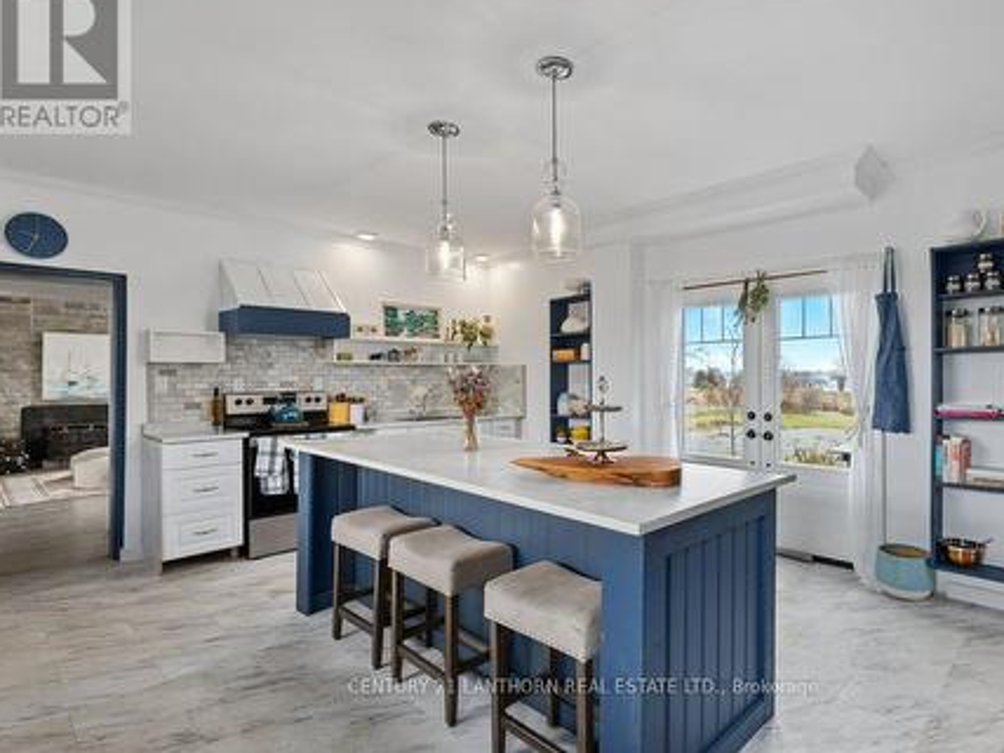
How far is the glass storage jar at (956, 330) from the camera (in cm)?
350.4
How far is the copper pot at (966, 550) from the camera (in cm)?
341.0
